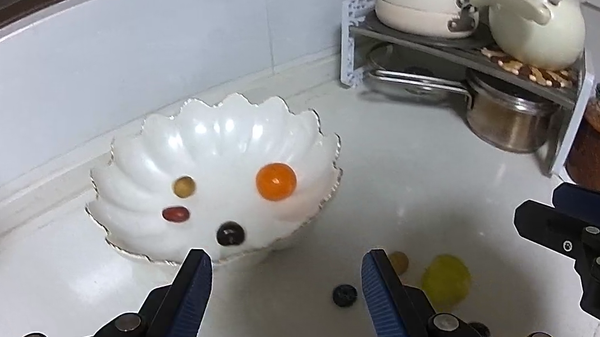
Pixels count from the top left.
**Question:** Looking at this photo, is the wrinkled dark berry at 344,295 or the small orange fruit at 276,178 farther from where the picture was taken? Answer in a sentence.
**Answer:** It would be the small orange fruit.

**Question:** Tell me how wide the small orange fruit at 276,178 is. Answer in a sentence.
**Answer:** I'd put it at 4.5 cm.

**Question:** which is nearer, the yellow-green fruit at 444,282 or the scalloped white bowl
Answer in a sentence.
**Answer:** The yellow-green fruit sits closer.

